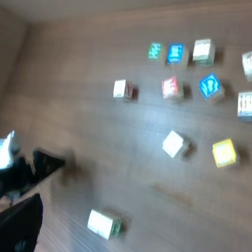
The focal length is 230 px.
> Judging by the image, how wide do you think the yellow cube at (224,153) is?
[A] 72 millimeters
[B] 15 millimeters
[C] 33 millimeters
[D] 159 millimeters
[C] 33 millimeters
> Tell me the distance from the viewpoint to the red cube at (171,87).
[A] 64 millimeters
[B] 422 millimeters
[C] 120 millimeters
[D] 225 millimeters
[B] 422 millimeters
